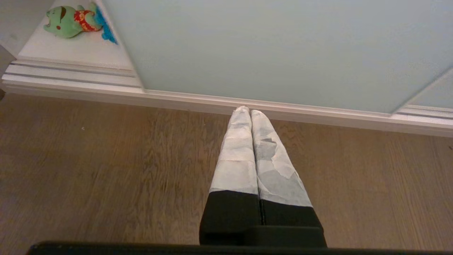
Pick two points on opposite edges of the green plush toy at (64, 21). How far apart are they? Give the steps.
Physical span: about 17.8 cm
Edges: (43, 27), (94, 14)
Span in the image = sqrt((94 - 43)^2 + (27 - 14)^2) = 53 px
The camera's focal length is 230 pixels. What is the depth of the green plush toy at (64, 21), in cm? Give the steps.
Depth = focal length * physical span / span in the image = 230 * 17.8 / 53 = 77.2 cm
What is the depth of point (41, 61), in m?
0.772
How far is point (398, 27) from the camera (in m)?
0.454
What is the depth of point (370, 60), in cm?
53.1
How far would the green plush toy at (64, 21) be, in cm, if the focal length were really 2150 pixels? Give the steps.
Depth = focal length * physical span / span in the image = 2150 * 17.8 / 53 = 722.1 cm
